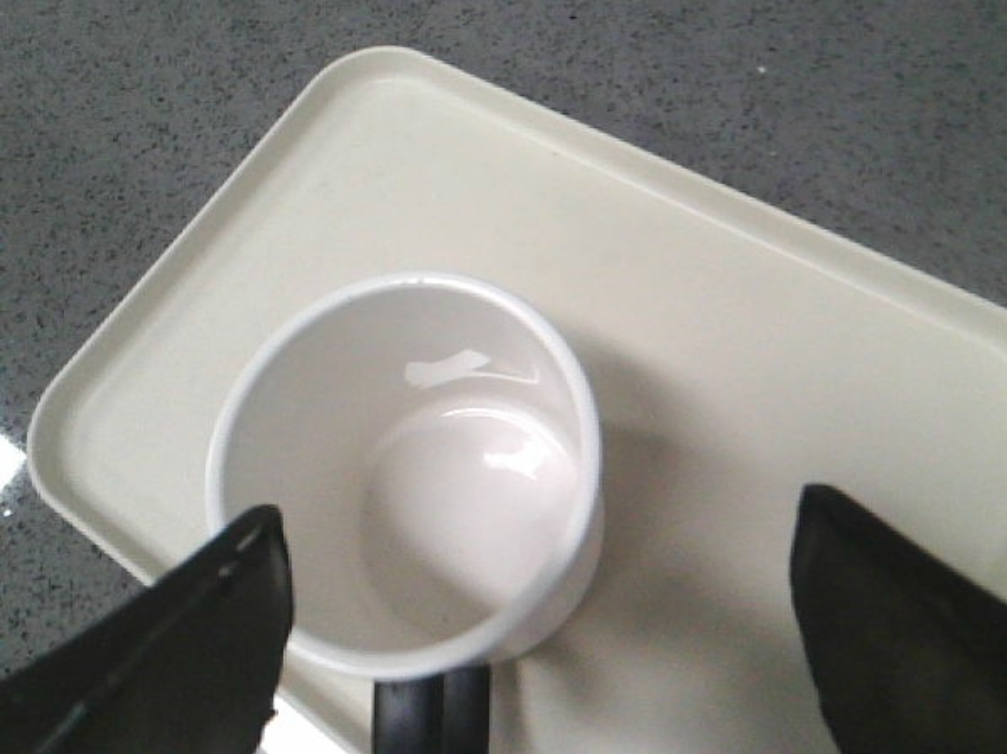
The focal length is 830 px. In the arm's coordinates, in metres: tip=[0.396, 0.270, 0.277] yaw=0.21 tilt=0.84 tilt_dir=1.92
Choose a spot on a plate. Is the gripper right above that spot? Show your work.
Plate: pixel (793, 353)
Spot straight below the gripper: (633, 664)
Gap right in the image ~ 0.060 m
Gap up in the image ~ 0.096 m
Image right, in the arm's axes = (cos(yaw), sin(yaw)) = (cos(0.21), sin(0.21)) = (0.978, 0.208)
Image up, in the arm's axes = (-sin(yaw), cos(yaw)) = (-0.208, 0.978)
Move = gap right * image right + gap up * image up = 0.060 * (0.978, 0.208) + 0.096 * (-0.208, 0.978) = (0.039, 0.106) m
Goal = tip + move = (0.396, 0.270) + (0.039, 0.106) = (0.435, 0.376) m
Length of the move = sqrt(0.039**2 + 0.106**2) = 0.113 m
Lined up (within 0.02 m)? 0.113 >= 0.02, so no
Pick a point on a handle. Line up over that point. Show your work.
Handle: pixel (434, 717)
Spot straight below the gripper: (633, 664)
Gap right in the image ~ -0.046 m
Gap up in the image ~ -0.016 m
Image right, in the arm's axes = (cos(yaw), sin(yaw)) = (cos(0.21), sin(0.21)) = (0.978, 0.208)
Image up, in the arm's axes = (-sin(yaw), cos(yaw)) = (-0.208, 0.978)
Move = gap right * image right + gap up * image up = -0.046 * (0.978, 0.208) + (-0.016) * (-0.208, 0.978) = (-0.042, -0.025) m
Goal = tip + move = (0.396, 0.270) + (-0.042, -0.025) = (0.354, 0.245) m
Length of the move = sqrt((-0.042)**2 + (-0.025)**2) = 0.049 m
Lined up before moving (within 0.02 m)? 0.049 >= 0.02, so no
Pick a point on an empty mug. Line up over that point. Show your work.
Empty mug: pixel (407, 471)
Spot straight below the gripper: (633, 664)
Gap right in the image ~ -0.072 m
Gap up in the image ~ 0.061 m
Image right, in the arm's axes = (cos(yaw), sin(yaw)) = (cos(0.21), sin(0.21)) = (0.978, 0.208)
Image up, in the arm's axes = (-sin(yaw), cos(yaw)) = (-0.208, 0.978)
Move = gap right * image right + gap up * image up = -0.072 * (0.978, 0.208) + 0.061 * (-0.208, 0.978) = (-0.083, 0.045) m
Goal = tip + move = (0.396, 0.270) + (-0.083, 0.045) = (0.313, 0.315) m
Length of the move = sqrt((-0.083)**2 + 0.045**2) = 0.094 m
Lined up before moving (within 0.02 m)? 0.094 >= 0.02, so no
